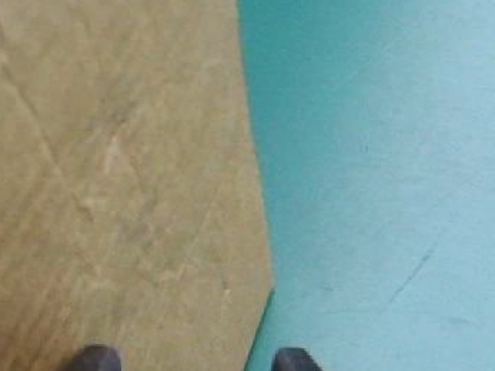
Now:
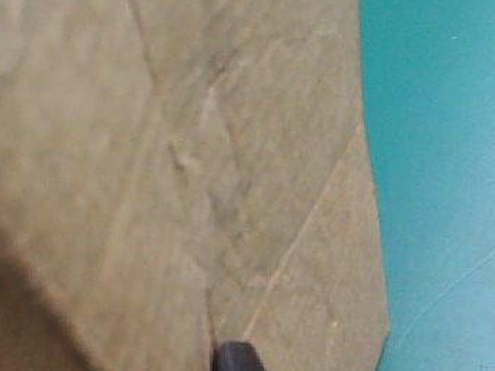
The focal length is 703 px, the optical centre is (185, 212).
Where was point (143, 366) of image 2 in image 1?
moved
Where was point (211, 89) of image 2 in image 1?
moved
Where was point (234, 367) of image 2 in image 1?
on the gripper
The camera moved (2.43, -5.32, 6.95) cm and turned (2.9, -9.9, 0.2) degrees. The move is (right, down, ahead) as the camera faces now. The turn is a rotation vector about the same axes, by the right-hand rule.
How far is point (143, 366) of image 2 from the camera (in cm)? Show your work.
Same point in image 1: it moved, so can't triangulate
Estimated depth: about 8.8 cm
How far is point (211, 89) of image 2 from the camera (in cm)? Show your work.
Same point in image 1: it moved, so can't triangulate
Estimated depth: about 10.2 cm
